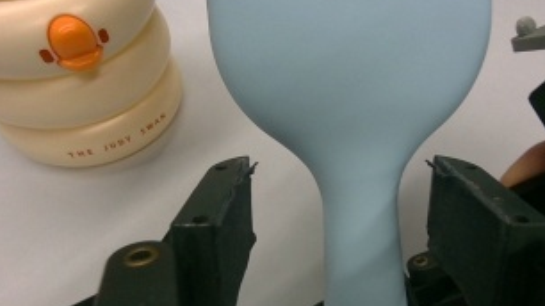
**Question:** If the handle @ column 360, row 212 tows the orange duck bill @ column 75, row 43 behind it, which way is the pair heading in the image, left or right?
**Answer:** right

**Question:** Suppose the orange duck bill @ column 75, row 43 and the handle @ column 360, row 212 swapped positions. From the camera's view, which side of the handle @ column 360, row 212 would the orange duck bill @ column 75, row 43 sit on, right or left?
**Answer:** right

**Question:** If the camera's near clipping plane were pushed steadily outward, which of the orange duck bill @ column 75, row 43 or the handle @ column 360, row 212 would get clipped first?
**Answer:** the handle

**Question:** If a depth cutoff kept only the closer of the handle @ column 360, row 212 and the orange duck bill @ column 75, row 43, would the handle @ column 360, row 212 be kept?
**Answer:** yes

